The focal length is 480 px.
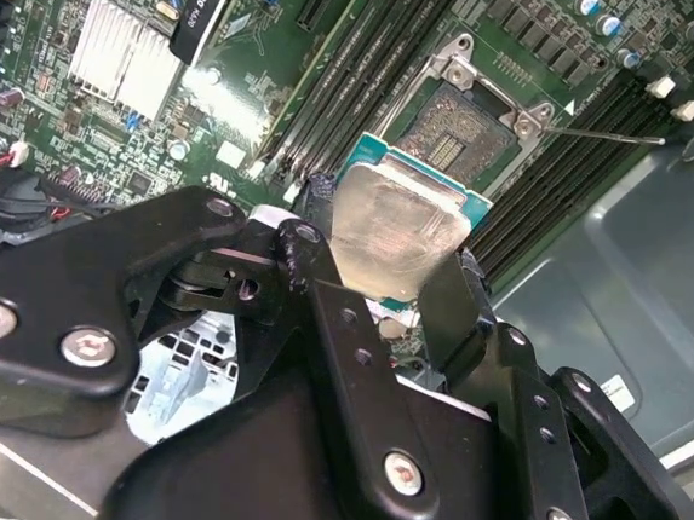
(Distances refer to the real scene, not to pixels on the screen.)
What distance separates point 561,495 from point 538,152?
0.221 m

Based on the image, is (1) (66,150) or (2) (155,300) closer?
(2) (155,300)

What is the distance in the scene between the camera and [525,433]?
8.2 cm

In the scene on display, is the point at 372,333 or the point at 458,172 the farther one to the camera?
the point at 458,172

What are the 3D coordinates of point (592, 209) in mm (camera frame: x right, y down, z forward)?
(142, -29, 275)

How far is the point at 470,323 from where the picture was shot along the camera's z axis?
0.417 ft

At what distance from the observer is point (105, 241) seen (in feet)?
0.259

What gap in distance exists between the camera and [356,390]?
0.071m

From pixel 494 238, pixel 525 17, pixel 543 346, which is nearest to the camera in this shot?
pixel 525 17

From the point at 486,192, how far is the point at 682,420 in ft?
0.474

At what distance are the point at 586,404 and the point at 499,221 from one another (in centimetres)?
19.0

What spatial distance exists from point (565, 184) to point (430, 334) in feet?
0.549

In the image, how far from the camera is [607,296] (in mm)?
236

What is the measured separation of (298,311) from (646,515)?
74mm

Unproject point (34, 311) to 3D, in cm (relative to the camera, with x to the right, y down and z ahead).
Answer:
(-4.0, 0.7, 6.1)

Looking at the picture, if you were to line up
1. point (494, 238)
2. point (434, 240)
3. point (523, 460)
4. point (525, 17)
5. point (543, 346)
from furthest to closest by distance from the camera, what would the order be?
point (494, 238) > point (543, 346) > point (525, 17) > point (434, 240) > point (523, 460)

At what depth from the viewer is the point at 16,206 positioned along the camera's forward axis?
27.6 centimetres

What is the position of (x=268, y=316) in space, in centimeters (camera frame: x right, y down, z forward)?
(-1.8, 1.3, 10.9)

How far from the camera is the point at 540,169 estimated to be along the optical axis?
26.0cm

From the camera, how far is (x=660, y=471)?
0.093 meters

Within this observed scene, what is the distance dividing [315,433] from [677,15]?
26.0 centimetres

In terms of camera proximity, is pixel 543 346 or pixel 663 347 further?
pixel 543 346

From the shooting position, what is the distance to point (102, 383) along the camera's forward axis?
0.190 ft
